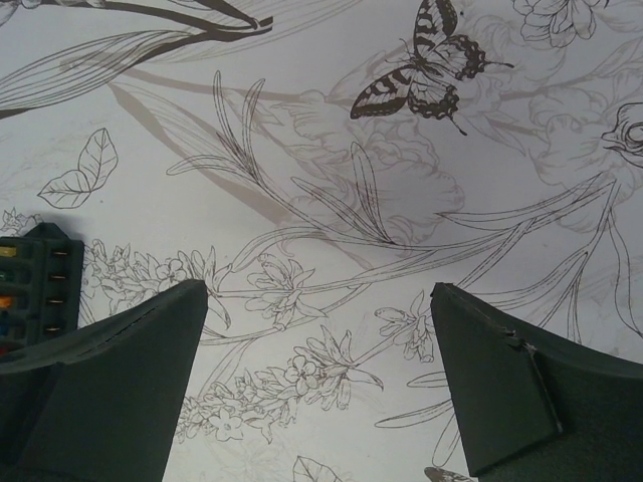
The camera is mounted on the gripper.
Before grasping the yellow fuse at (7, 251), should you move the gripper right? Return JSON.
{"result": false}
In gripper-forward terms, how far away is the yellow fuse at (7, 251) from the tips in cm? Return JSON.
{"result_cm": 6.1}
